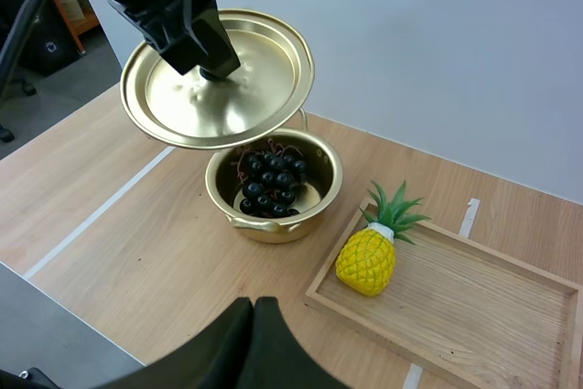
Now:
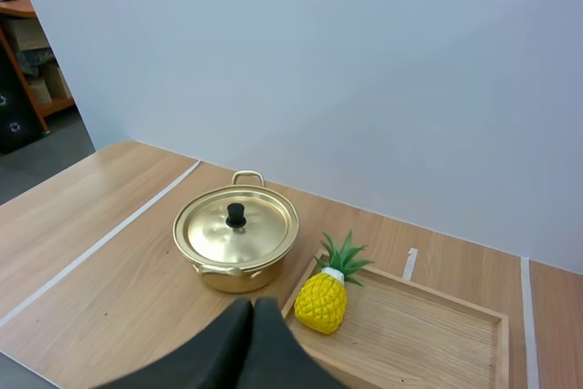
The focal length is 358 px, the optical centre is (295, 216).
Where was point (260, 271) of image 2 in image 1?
[298, 224]
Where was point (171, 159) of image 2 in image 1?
hidden
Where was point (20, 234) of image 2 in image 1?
[54, 171]
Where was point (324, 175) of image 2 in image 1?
[375, 108]
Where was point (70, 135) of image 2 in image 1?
[105, 56]
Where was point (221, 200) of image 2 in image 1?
hidden
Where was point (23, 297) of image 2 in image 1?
[60, 238]
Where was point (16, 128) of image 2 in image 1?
[53, 48]
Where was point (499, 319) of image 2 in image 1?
[574, 291]
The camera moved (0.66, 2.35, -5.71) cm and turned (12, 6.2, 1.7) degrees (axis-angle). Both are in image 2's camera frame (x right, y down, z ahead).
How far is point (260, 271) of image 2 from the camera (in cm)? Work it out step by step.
Match in image 1: (298, 224)
Lens distortion: small
With the camera's turn undone = (298, 224) rotated by (-12, -6.2, -1.7) degrees = (260, 301)
Shift in y = 301 - 271 = 30 px
Pixels from centre = 301 - 216 = 85 px
Depth = (focal length * move down - pixels from centre * move ahead) / shift = (358 * 2.35 - 85 * (-5.71)) / 30 = (841.3 - (-485.35)) / 30 = 1326.65 / 30 = 44.2 cm
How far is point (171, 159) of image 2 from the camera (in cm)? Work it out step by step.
Match in image 1: hidden, so can't triangulate
Depth ~ 74.0 cm
